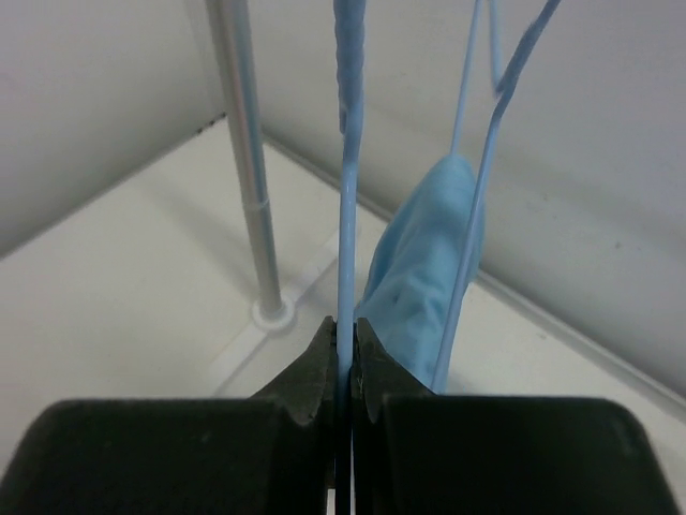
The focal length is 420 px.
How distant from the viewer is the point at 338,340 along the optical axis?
0.381 feet

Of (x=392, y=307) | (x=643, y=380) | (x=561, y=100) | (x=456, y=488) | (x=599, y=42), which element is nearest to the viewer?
(x=456, y=488)

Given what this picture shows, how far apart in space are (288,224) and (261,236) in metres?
0.27

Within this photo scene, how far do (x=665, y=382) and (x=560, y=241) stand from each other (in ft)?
0.81

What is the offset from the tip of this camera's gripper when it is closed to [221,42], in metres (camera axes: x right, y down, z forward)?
(-0.066, -0.140, 0.075)

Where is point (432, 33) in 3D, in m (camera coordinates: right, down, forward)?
(0.095, -0.256, 0.472)

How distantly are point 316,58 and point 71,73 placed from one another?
1.240 ft

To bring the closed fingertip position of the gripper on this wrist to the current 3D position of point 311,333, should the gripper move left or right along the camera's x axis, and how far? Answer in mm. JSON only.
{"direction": "left", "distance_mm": 47}

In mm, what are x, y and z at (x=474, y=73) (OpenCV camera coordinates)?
(142, -210, 471)

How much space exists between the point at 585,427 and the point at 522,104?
0.50 m

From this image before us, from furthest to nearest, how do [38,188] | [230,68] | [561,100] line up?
[38,188], [561,100], [230,68]

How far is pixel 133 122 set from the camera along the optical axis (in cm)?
76.1

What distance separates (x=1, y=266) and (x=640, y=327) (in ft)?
2.87

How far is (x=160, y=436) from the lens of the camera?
1.27 inches

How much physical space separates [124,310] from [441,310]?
46.9 cm

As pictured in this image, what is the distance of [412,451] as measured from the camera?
32 millimetres

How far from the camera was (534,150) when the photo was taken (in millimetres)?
486

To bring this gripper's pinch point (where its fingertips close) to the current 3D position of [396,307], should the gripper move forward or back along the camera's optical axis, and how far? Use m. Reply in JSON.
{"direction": "forward", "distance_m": 0.127}

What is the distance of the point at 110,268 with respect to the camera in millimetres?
593

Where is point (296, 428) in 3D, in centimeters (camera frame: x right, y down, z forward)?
(-0.5, 1.7, 4.2)

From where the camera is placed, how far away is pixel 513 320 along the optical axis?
0.59 meters

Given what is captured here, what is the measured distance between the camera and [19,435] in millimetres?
472

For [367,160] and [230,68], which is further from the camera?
[367,160]

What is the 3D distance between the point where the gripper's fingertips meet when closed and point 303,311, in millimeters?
431

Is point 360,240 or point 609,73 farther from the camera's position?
point 360,240

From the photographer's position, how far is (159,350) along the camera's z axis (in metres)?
0.53

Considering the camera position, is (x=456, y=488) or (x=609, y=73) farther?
(x=609, y=73)
